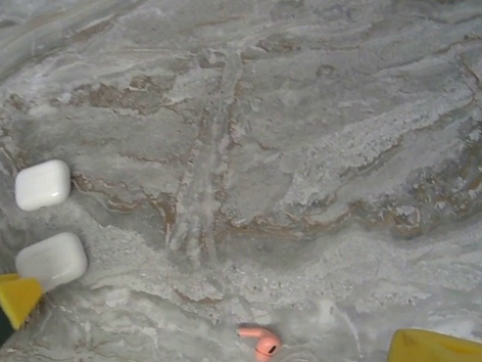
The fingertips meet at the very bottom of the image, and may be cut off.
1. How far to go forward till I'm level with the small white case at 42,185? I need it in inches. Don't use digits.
eleven inches
